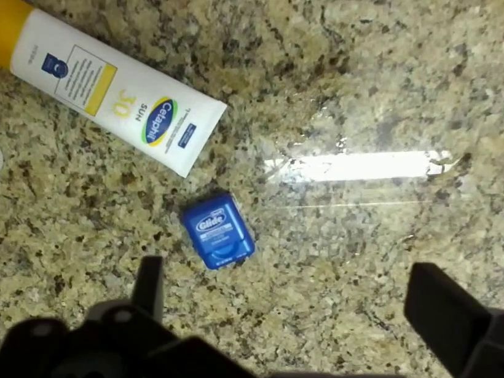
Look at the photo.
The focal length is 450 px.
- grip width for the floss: 42 mm.
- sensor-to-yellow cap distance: 279 mm.
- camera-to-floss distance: 333 mm.
